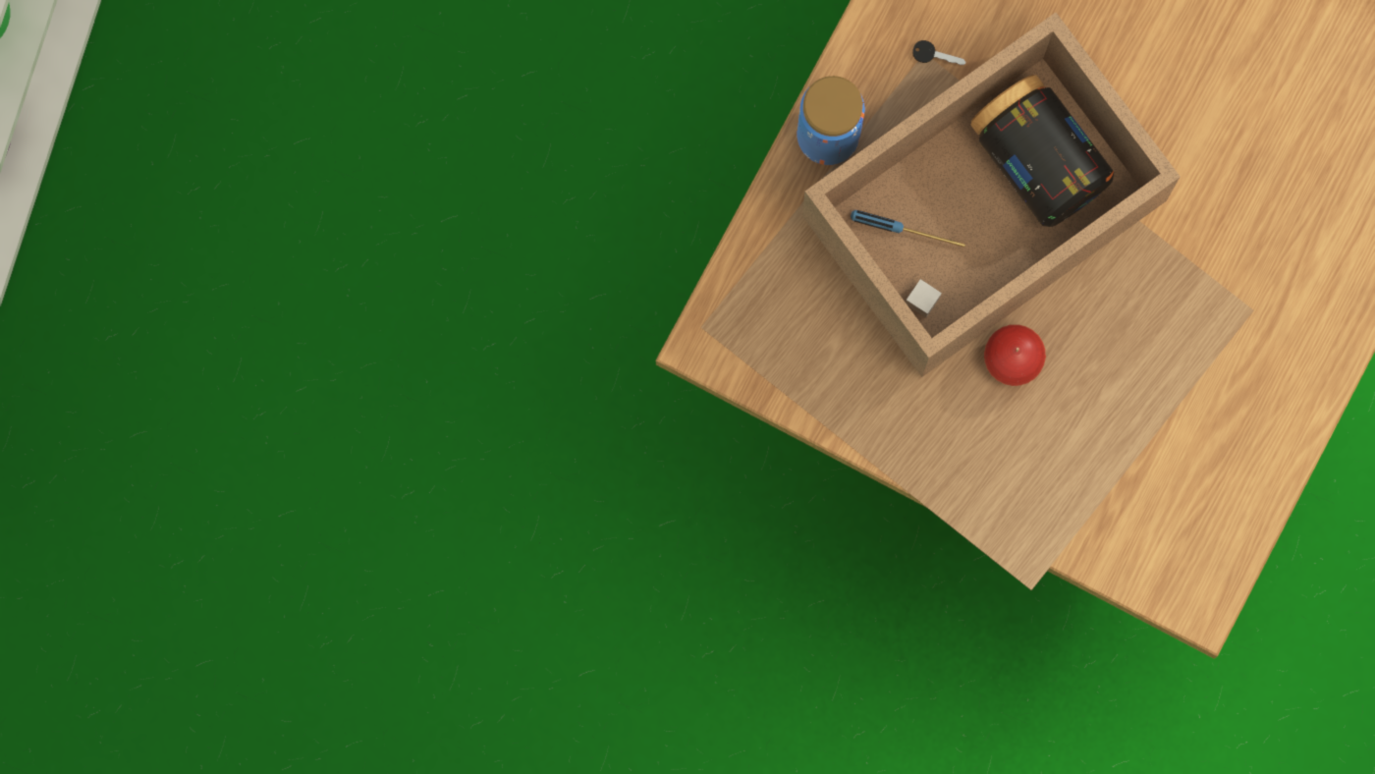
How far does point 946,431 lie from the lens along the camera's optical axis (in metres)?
4.246

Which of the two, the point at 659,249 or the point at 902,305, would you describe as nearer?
the point at 902,305

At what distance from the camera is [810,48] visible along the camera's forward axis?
16.780 ft

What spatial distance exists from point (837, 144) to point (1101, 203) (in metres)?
0.283

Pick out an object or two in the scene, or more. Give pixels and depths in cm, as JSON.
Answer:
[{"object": "cube", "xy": [923, 298], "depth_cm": 423.8}, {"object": "jar", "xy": [1042, 150], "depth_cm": 419.7}]

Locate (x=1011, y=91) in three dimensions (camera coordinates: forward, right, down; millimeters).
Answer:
(4209, 314, -286)

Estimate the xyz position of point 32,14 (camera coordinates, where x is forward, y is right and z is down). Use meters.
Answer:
(4.865, -0.734, -0.418)

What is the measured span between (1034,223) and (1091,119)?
11.7cm

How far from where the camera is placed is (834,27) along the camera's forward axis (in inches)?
201.52

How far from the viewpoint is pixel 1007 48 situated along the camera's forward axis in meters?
4.182

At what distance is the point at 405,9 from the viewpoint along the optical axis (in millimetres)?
5121

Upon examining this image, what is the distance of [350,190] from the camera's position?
508.8 centimetres

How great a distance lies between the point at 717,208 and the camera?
5085 millimetres

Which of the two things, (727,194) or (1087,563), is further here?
(727,194)

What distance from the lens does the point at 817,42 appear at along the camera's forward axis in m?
5.116

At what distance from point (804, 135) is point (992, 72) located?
19.1 centimetres

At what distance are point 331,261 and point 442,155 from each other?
18.1 cm

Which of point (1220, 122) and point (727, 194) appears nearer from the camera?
point (1220, 122)
